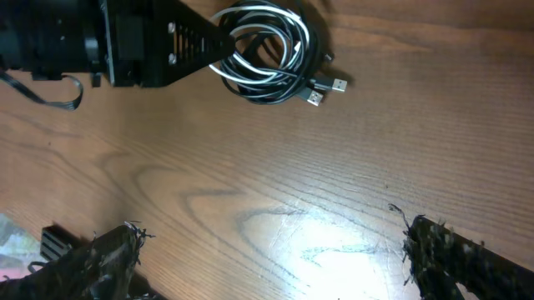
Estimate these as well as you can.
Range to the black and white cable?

29.2 cm.

